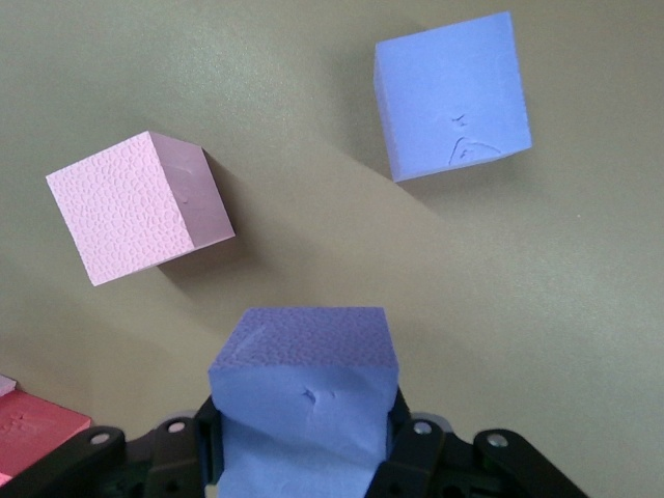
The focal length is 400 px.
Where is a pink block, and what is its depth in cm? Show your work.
Pixel: (140, 206)
Endpoints: (69, 230), (212, 175)
Size in the image = sqrt((212 - 69)**2 + (230 - 175)**2) = 153 px
Real size ~ 8.2 cm
Depth = focal length * real size / size in the image = 400 * 8.2 / 153 = 21.4 cm
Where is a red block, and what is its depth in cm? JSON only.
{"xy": [32, 436], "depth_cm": 25.6}
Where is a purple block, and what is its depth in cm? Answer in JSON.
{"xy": [302, 398], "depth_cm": 12.7}
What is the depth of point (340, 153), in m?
0.246
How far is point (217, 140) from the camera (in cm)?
25.2
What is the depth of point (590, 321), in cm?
24.6
